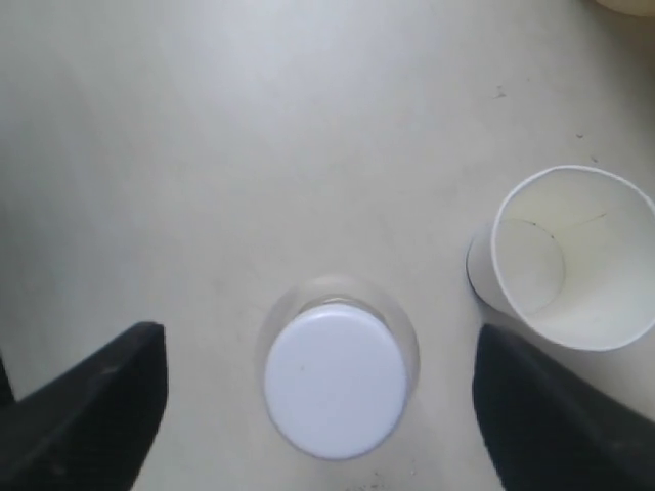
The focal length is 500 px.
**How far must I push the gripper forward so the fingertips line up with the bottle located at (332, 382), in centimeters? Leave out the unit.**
0.9

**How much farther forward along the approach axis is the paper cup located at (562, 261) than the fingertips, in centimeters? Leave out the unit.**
15.7

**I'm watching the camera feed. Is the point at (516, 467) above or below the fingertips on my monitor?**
below

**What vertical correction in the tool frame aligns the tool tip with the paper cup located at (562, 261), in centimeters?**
down by 4.8

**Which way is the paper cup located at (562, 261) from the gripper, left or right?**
right

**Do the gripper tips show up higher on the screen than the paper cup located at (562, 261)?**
no

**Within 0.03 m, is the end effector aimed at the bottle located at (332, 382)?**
yes

